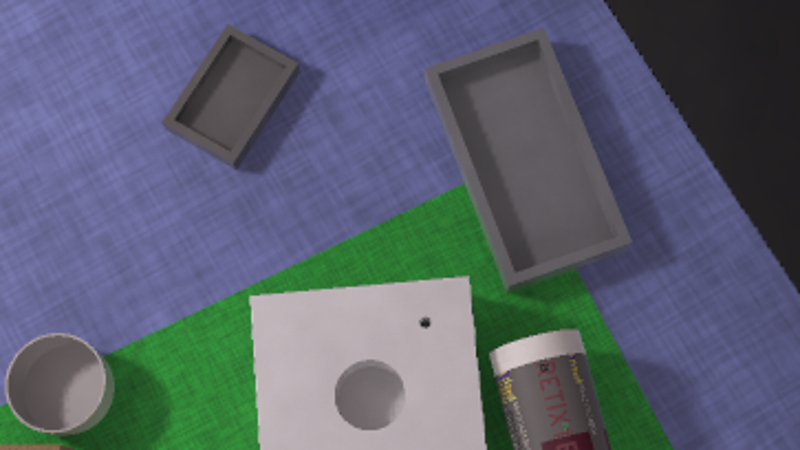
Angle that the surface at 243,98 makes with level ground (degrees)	0
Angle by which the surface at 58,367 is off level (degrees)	0
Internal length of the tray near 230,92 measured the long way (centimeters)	7
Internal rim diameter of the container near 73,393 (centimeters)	6
